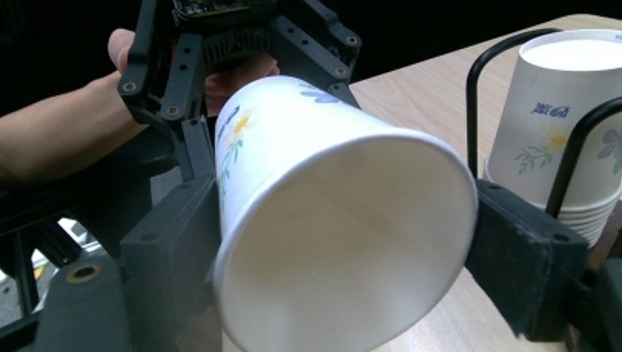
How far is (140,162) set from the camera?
1.224 feet

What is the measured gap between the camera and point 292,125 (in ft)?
0.273

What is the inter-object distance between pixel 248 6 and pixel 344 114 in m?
0.108

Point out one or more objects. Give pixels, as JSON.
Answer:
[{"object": "cup", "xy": [341, 222]}]

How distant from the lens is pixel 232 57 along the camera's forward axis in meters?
0.178

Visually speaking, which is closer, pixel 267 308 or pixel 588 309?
pixel 588 309

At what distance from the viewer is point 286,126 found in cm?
8.4

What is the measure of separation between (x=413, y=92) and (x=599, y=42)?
28.2 cm

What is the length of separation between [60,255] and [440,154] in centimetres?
170.8

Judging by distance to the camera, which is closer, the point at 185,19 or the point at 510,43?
the point at 185,19

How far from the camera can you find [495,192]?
0.081 meters

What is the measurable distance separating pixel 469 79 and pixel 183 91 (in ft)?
0.556

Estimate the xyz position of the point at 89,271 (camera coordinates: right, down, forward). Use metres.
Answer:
(-0.043, 0.019, 0.063)

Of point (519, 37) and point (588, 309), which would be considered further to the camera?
point (519, 37)

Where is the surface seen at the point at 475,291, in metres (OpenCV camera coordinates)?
(0.109, 0.076, 0.222)

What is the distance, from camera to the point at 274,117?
0.093m

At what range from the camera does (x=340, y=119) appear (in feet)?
0.264

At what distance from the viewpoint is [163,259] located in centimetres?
6.1
